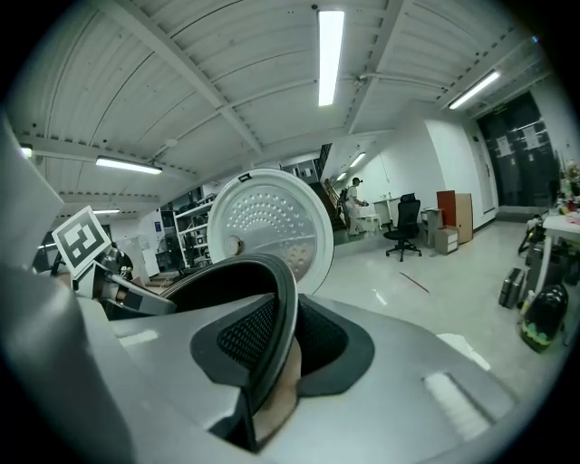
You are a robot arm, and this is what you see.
From the viewpoint of this shot, is the spot at pixel x=268, y=134 under 5.1 meters away? Return a boolean.
true

distance from the spot at pixel x=268, y=134 to the spot at pixel x=395, y=238 in m? Tell me briefly.
The distance is about 3.12 meters.

Depth check: is the spot at pixel x=224, y=151 in front of the spot at pixel x=402, y=241 from the camera's point of view? Return a boolean.
false

Say whether the spot at pixel x=311, y=114 is located less than 0.84 meters from the camera that shot this. Return a boolean.
false

How far back is the spot at pixel x=395, y=238 relative to the spot at pixel x=292, y=102, as seen by the camera in m? Tell me briefly.
0.32 meters farther.

